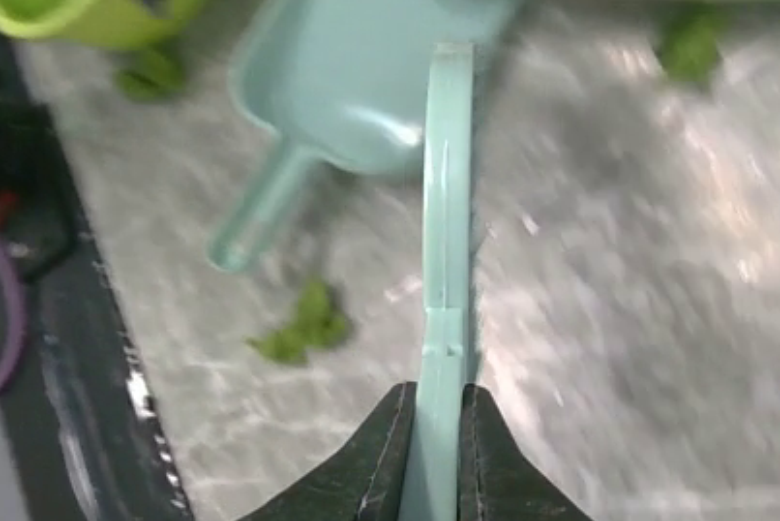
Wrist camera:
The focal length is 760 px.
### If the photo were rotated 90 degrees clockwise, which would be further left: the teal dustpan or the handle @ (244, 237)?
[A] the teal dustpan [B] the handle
B

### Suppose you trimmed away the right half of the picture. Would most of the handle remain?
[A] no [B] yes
B

